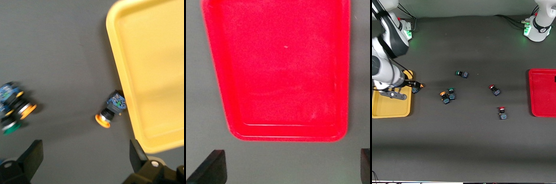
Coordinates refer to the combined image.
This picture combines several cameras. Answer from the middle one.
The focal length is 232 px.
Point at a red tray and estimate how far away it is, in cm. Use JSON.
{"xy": [280, 60], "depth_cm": 46.9}
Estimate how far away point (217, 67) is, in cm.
47.0
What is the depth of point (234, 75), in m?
0.490
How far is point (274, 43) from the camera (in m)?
0.456
